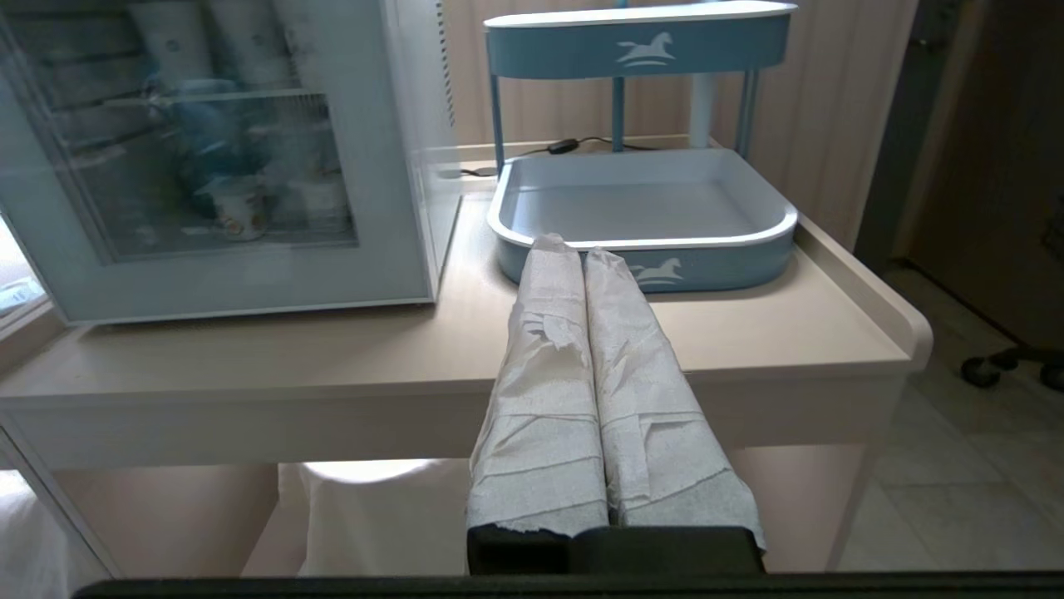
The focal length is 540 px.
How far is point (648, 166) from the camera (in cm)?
82.9
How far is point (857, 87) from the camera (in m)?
0.99
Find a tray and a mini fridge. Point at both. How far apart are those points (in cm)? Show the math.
Tray: pixel (677, 209), depth: about 75.0 cm
Mini fridge: pixel (297, 138), depth: about 47.4 cm
Offset in the image plane: about 40.7 cm
Depth offset = 75.0 - 47.4 = 27.6 cm
Distance = sqrt(offset in the image plane^2 + depth offset^2) = sqrt(40.7^2 + 27.6^2) = 49.2 cm
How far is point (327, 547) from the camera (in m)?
0.72
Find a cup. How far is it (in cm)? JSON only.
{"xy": [245, 198], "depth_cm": 51.8}
